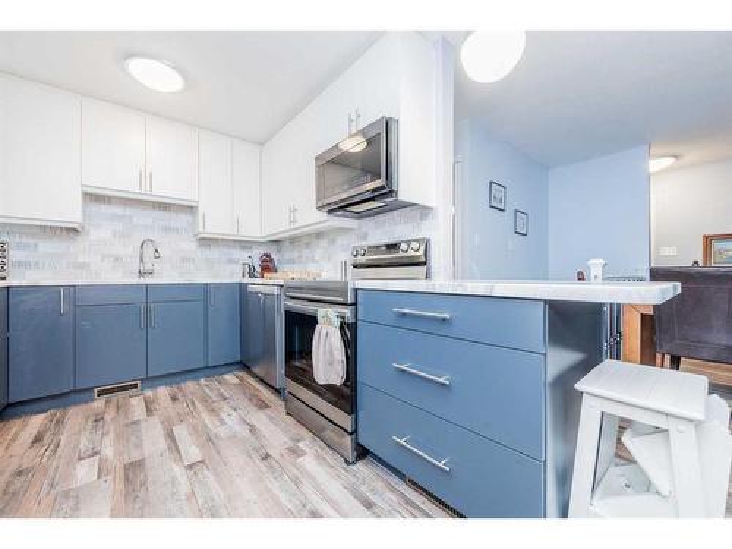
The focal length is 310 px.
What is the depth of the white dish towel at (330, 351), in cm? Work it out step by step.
Edge pixels: (326, 308), (329, 384)
True size ≈ 36.1 cm
Size in the image = √((329 − 326)² + (384 − 308)²) = 76 px
Distance from the camera = focal length × true size ÷ size in the image = 310 × 36.1 ÷ 76 = 147.2 cm
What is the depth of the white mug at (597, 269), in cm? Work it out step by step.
Edge pixels: (596, 258), (596, 281)
True size ≈ 9.4 cm
Size in the image = 281 − 258 = 23 px
Distance from the camera = focal length × true size ÷ size in the image = 310 × 9.4 ÷ 23 = 126.7 cm
